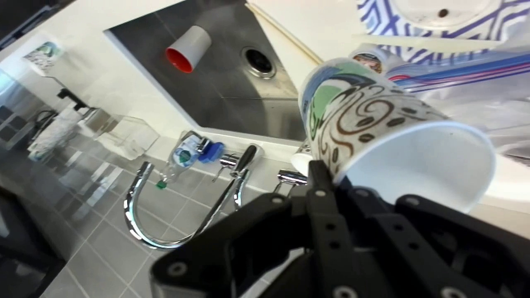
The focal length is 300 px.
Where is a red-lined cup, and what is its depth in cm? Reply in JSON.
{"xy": [195, 44], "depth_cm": 86.0}
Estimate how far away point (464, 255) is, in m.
0.102
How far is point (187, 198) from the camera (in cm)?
103.0
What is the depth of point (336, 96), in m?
0.174
